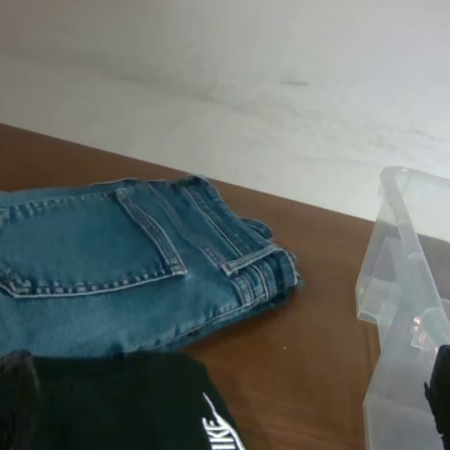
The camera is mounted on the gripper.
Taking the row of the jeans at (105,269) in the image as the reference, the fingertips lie below it.
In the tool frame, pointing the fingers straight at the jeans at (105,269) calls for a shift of 10.2 centimeters left and 9.4 centimeters down.
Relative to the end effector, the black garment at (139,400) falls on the left.
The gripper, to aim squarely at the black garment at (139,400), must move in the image down.
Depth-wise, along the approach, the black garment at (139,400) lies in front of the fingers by 10.3 centimeters.
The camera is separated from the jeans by 31.1 centimeters.
